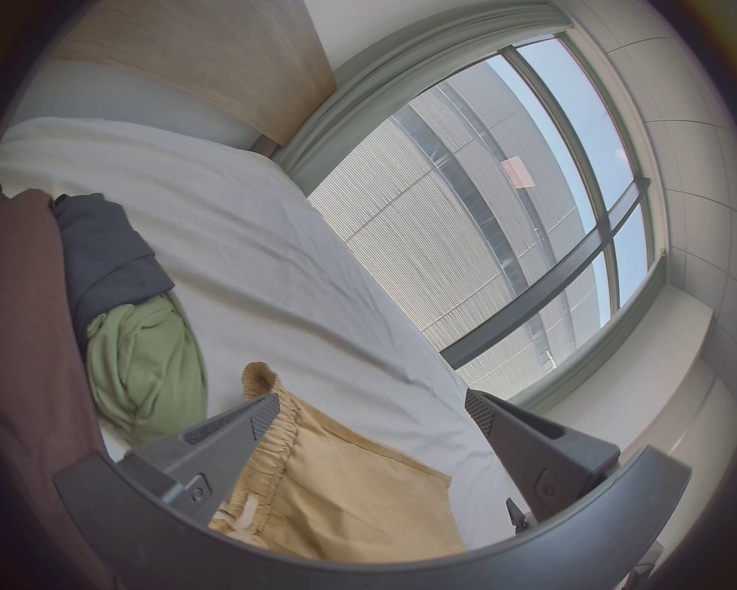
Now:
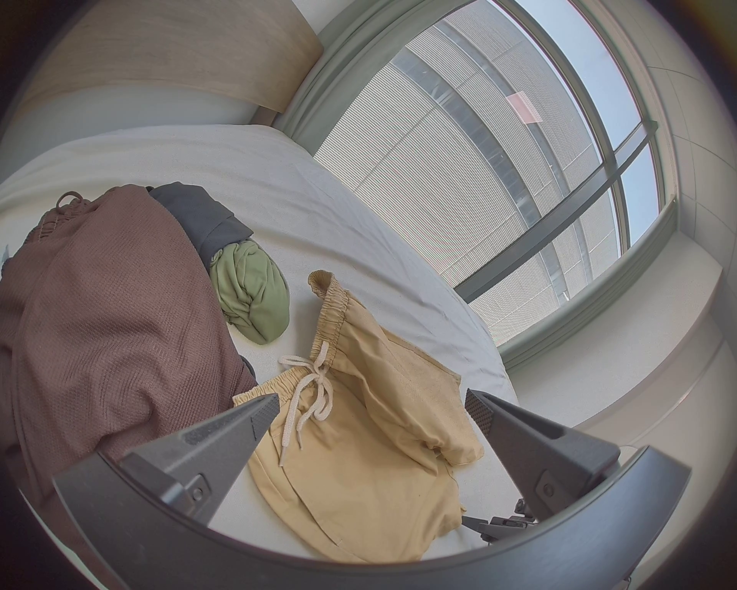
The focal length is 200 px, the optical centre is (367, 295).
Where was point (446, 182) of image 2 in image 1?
[441, 242]
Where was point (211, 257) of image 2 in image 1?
[87, 325]
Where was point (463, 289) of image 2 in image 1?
[449, 355]
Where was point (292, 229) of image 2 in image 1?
[248, 282]
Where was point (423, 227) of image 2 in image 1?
[412, 287]
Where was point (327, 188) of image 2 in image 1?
[312, 234]
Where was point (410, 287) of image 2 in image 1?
[395, 363]
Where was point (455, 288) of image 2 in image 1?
[440, 353]
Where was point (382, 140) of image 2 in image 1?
[380, 192]
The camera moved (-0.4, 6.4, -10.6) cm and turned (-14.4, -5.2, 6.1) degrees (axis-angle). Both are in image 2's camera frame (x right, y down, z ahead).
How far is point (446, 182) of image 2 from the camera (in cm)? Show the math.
In image 1: (441, 242)
Lens distortion: too large to triangulate
Estimated depth ≈ 103.2 cm
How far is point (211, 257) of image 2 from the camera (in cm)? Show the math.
In image 1: (87, 325)
Lens distortion: too large to triangulate
Estimated depth ≈ 18.2 cm
